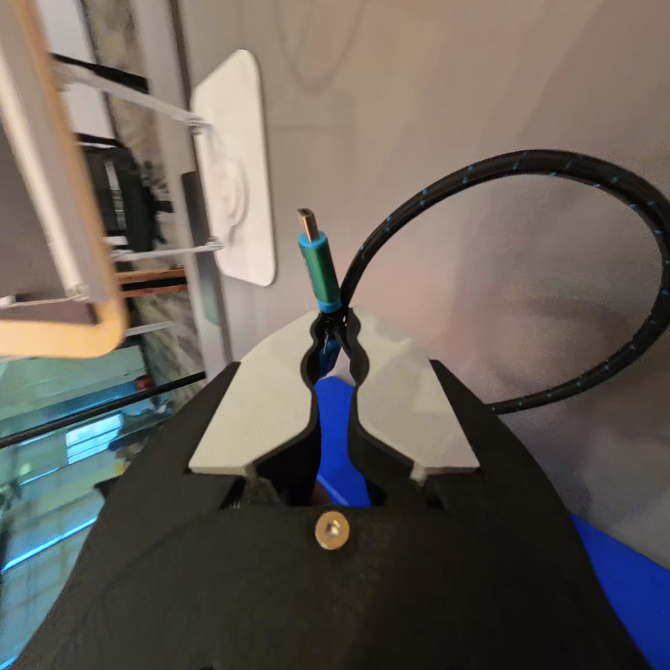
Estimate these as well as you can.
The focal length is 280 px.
please estimate depth for the spot at pixel (155, 11)
[A] 193 mm
[B] 377 mm
[C] 51 mm
[D] 99 mm
B
Tell me the distance between the camera and the spot at pixel (64, 136).
[A] 97 mm
[B] 1028 mm
[C] 468 mm
[D] 213 mm
D
Find the real distance, not the image one, between the spot at pixel (288, 395) and the spot at pixel (87, 209).
[A] 171 mm
[B] 274 mm
B
please estimate depth for the spot at pixel (288, 395)
[A] 498 mm
[B] 272 mm
[C] 81 mm
[D] 148 mm
C
